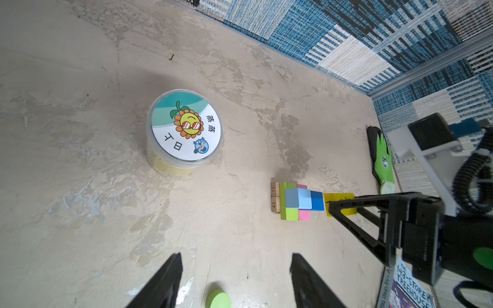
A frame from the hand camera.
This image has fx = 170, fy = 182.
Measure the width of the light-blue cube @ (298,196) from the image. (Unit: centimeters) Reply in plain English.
The width across the light-blue cube @ (298,196) works out to 4 centimeters.

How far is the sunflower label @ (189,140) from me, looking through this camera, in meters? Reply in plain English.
The z-distance from the camera to the sunflower label @ (189,140) is 0.18 meters.

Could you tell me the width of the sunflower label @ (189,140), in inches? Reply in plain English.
For the sunflower label @ (189,140), the width is 3 inches.

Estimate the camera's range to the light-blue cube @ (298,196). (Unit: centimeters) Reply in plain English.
The range from the camera to the light-blue cube @ (298,196) is 28 centimeters.

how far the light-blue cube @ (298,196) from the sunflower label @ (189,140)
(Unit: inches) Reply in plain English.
Between the light-blue cube @ (298,196) and the sunflower label @ (189,140), the distance is 8 inches.

